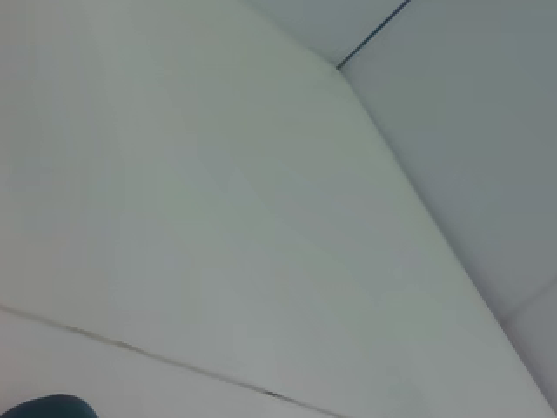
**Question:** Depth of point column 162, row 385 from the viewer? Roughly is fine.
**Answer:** 0.50 metres.

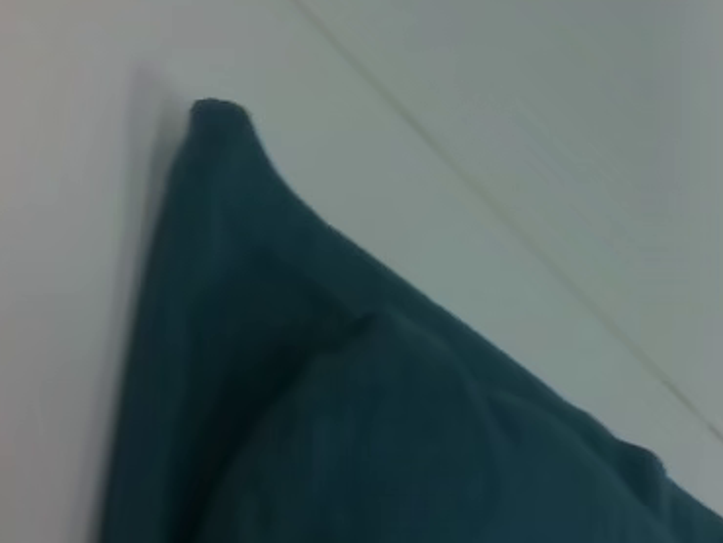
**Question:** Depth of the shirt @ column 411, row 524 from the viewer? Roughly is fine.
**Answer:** 0.26 metres.

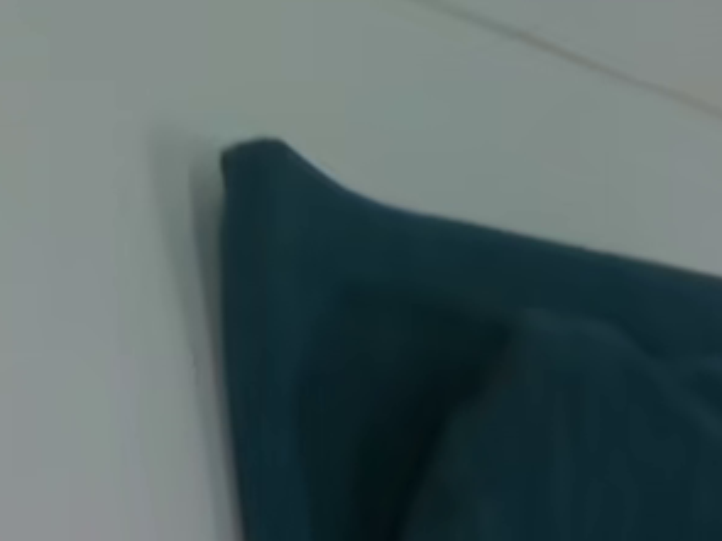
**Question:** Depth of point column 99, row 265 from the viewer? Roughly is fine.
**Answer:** 0.25 metres.

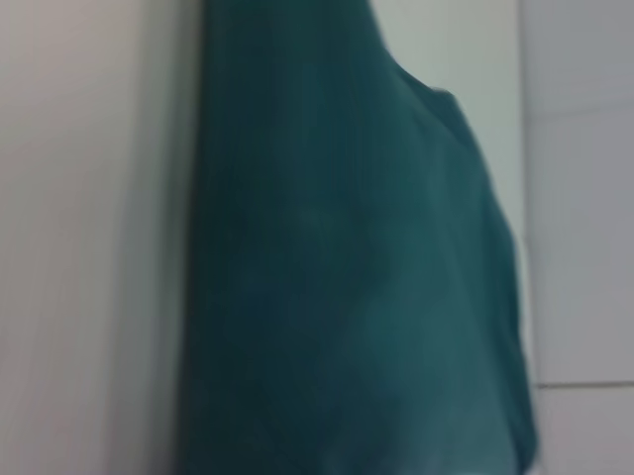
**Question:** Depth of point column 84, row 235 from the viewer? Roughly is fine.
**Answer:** 0.15 metres.

